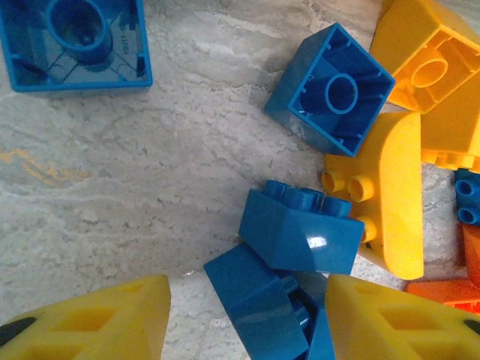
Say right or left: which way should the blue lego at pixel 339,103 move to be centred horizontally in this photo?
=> Left.
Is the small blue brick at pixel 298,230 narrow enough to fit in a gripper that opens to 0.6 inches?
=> No.
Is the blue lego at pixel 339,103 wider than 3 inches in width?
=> No.
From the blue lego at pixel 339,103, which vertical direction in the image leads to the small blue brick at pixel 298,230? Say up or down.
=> Down.
